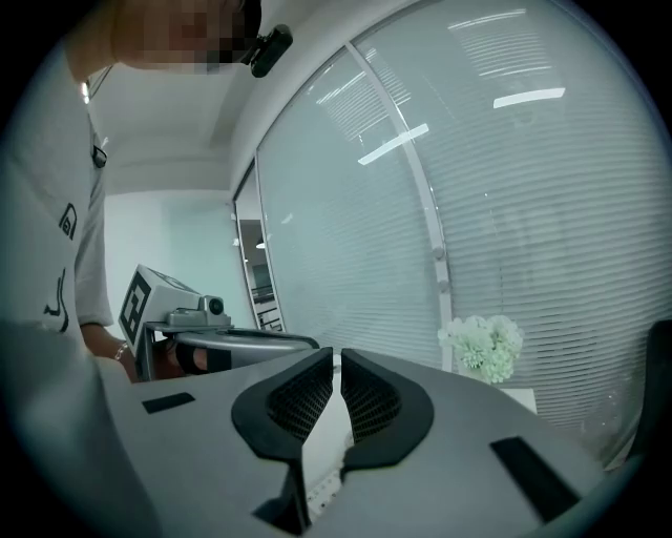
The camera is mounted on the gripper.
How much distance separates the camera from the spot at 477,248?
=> 35 cm
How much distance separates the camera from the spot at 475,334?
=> 19 cm
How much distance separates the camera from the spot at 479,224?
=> 34 cm
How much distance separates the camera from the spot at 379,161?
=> 50 cm
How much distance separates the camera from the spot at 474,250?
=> 36 cm
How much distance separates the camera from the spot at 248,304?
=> 176 cm
